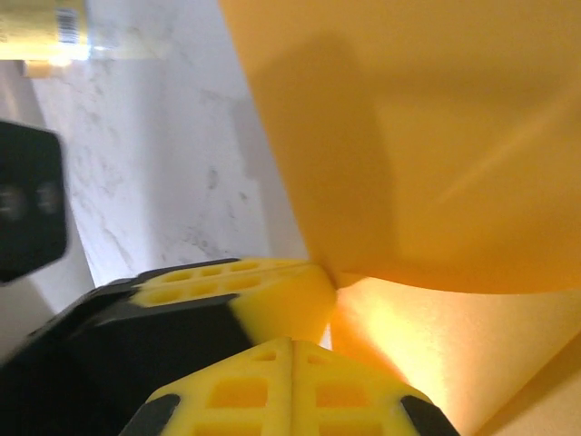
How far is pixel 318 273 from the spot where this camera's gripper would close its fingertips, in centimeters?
3.5

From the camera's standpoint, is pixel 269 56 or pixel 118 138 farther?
pixel 118 138

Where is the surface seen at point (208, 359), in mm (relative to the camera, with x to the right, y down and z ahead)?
(-22, 38, 97)

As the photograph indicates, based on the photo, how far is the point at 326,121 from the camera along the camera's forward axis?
10.8cm

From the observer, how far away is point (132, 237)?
0.316m

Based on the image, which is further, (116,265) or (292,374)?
(116,265)

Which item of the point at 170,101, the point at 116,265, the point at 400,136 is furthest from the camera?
the point at 116,265

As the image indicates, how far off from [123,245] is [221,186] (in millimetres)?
226

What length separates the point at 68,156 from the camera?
439 mm

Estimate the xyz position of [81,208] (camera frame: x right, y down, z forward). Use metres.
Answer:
(-0.279, -0.017, 0.474)

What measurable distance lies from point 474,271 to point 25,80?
667 mm

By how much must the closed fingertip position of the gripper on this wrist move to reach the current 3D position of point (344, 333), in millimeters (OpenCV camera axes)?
(19, 5, 37)

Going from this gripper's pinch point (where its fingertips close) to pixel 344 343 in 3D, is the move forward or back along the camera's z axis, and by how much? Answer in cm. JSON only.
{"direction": "forward", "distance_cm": 3.8}

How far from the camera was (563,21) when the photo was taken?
61 mm

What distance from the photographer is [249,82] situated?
131 mm

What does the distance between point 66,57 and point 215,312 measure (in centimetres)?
26.4

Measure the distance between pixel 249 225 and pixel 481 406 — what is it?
0.349ft

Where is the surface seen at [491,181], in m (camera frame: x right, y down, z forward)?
(0.044, -0.009, 0.077)

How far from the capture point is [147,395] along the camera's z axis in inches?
3.85

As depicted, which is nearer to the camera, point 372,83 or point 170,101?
point 372,83

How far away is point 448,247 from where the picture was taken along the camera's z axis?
0.089 metres

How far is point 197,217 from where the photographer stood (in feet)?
0.652

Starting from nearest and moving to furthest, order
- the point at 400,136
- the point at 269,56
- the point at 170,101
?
the point at 400,136 → the point at 269,56 → the point at 170,101

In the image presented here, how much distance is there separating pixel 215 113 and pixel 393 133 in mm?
89

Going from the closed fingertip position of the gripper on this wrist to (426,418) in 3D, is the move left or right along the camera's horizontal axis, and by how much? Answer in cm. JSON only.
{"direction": "right", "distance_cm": 2.1}

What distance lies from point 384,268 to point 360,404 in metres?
0.047

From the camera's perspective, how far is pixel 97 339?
0.095m
